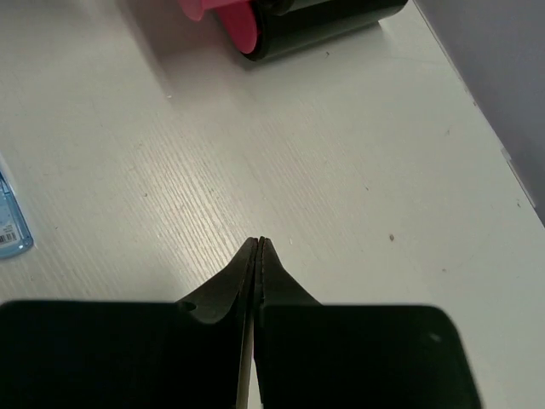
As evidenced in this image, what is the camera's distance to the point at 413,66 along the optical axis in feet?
1.321

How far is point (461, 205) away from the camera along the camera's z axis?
1.255 feet

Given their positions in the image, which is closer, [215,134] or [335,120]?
[215,134]

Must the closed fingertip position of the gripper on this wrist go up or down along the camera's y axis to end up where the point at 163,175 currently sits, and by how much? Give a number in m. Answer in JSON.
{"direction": "up", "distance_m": 0.045}

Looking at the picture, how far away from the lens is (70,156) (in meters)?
0.254

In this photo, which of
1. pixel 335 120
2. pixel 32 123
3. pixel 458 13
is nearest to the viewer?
pixel 32 123

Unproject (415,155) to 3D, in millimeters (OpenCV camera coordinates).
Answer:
(161, -61, 374)

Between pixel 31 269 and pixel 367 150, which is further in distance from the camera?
pixel 367 150

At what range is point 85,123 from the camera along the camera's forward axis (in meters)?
0.263

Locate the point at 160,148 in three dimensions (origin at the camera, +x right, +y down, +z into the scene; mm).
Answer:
(-94, -51, 279)

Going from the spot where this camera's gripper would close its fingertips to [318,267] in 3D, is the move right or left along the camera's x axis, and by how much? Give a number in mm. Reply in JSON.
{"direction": "right", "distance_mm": 48}

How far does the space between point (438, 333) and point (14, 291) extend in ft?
0.908

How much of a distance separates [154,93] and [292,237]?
0.572 ft

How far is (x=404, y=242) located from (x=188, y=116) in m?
0.245

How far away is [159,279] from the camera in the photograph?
0.848ft

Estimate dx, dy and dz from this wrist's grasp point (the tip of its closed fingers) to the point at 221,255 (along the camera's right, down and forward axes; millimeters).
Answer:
(-36, 21, 129)

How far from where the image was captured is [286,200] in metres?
0.308

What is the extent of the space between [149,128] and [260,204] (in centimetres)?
11.4

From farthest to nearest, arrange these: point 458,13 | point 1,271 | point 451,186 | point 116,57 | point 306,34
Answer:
point 458,13, point 451,186, point 306,34, point 116,57, point 1,271

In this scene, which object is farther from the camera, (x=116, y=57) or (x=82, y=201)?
(x=116, y=57)

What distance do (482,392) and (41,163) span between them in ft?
1.504

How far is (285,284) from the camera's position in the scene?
94mm

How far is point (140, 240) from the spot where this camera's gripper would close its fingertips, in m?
0.147

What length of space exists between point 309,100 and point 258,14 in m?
0.097

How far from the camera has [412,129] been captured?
0.381m

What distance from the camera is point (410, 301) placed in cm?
33.2

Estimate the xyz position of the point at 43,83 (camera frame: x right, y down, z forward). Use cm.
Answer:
(-18.0, -9.9, 25.8)
